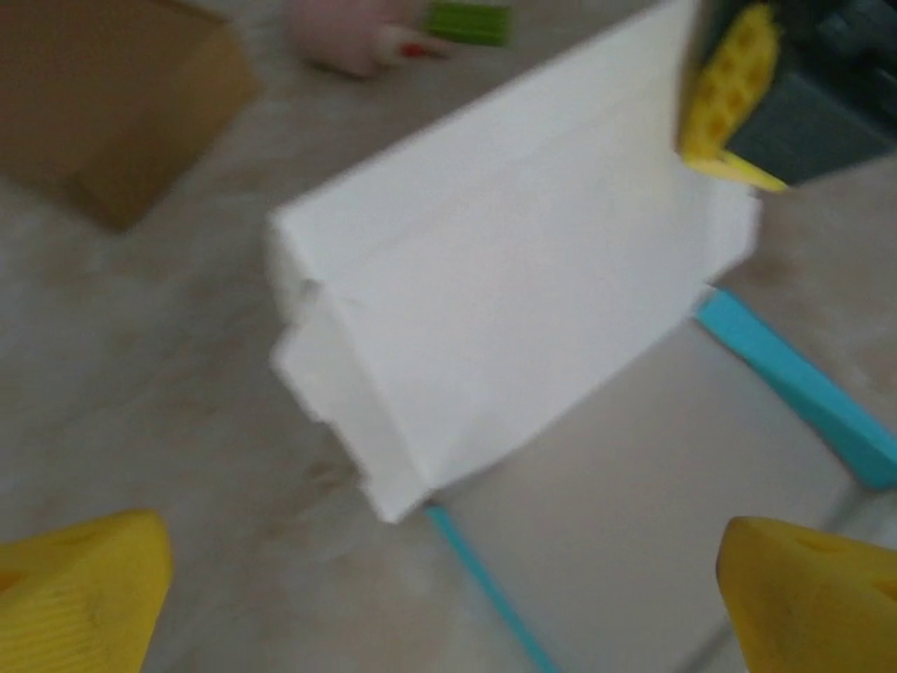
from the fingertips, is the small green brick under 0.2 meters away
Answer:
nope
The gripper needs to line up with the box at column 122, row 87; what side-to-side move does that take?
Answer:
0.196 meters left
Relative to the claw's center line in the wrist camera, how far up or down is the box at column 122, row 87?
Answer:
0.065 meters up
